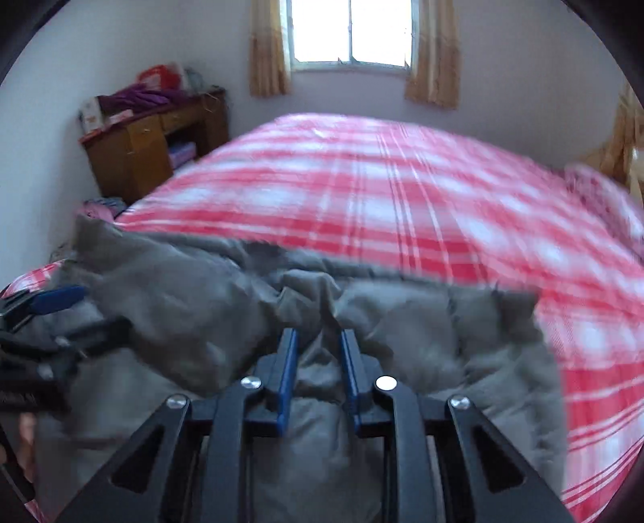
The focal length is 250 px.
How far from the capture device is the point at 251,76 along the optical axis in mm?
1420

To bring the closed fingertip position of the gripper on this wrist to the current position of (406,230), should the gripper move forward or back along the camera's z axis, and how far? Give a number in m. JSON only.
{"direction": "forward", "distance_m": 0.167}

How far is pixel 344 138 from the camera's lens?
644 mm

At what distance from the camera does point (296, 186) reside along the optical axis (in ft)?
1.26

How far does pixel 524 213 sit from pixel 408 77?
1601 mm

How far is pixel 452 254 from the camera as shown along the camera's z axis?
0.26 m

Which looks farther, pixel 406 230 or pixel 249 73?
pixel 249 73

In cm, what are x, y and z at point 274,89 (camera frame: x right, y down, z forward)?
(-31.3, -140.3, 147.2)

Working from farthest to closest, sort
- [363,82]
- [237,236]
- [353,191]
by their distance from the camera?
[363,82], [353,191], [237,236]

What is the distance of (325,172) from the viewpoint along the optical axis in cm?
43.2

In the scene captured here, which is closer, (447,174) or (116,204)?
(447,174)

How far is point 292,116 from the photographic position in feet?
3.28

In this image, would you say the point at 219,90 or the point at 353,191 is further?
the point at 219,90

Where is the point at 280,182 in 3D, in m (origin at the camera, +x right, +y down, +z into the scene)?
(-0.060, -0.157, 0.399)

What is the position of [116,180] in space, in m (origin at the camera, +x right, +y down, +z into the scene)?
(-1.254, -0.596, 1.095)

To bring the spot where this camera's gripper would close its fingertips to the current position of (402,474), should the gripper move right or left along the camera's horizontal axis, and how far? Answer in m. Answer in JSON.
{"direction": "right", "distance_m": 0.019}

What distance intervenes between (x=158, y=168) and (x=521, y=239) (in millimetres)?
1722

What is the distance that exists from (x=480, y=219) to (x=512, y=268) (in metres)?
0.11

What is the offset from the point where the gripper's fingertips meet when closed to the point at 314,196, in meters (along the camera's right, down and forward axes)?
(-0.002, -0.155, 0.231)

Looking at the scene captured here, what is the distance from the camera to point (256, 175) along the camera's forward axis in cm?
43.1

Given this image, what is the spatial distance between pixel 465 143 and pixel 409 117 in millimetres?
957

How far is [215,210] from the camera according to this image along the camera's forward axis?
0.34m

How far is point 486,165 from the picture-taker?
56.2 cm

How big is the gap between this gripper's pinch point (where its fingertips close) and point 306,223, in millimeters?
204

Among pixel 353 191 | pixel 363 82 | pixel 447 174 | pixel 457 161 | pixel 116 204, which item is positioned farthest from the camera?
pixel 363 82

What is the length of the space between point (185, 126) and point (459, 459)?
82.75 inches

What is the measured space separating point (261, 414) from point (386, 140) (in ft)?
2.51
